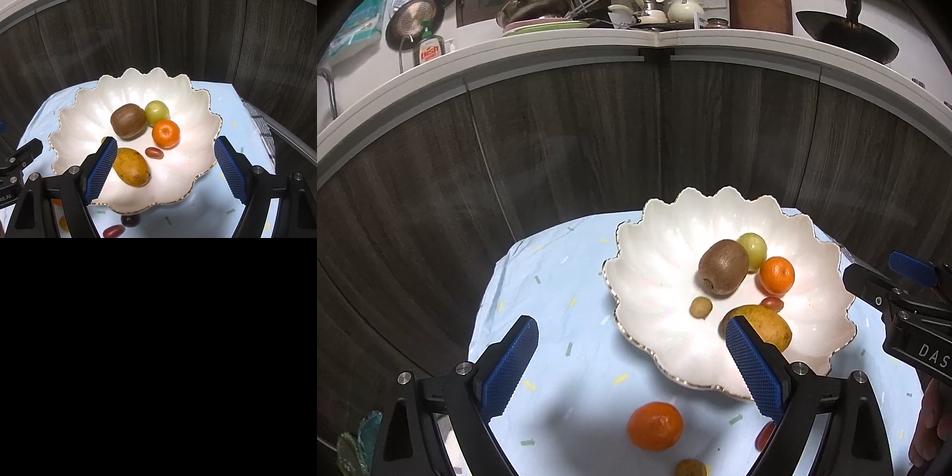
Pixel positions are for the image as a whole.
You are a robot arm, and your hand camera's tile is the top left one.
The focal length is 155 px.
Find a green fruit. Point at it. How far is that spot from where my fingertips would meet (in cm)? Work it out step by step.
Where the fingertips would meet: pixel (167, 139), depth: about 12.9 cm
Green fruit: pixel (157, 113), depth: about 27.2 cm
Forward = object depth - fingertip depth = 27.2 - 12.9 = 14.3 cm
Right of the fingertips: about -1.6 cm
Down from the fingertips: about -0.8 cm
Straight-line distance = sqrt(forward^2 + right^2 + down^2) = sqrt(14.3^2 + (-1.6)^2 + (-0.8)^2) = 14.4 cm
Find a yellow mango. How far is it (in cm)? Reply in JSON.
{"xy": [132, 167], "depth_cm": 19.7}
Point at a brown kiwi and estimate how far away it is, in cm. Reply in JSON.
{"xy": [128, 120], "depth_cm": 25.0}
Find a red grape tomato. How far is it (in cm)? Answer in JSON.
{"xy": [154, 152], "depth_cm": 23.7}
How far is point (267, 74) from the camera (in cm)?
31.3
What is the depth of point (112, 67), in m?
0.587
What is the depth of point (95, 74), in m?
0.558
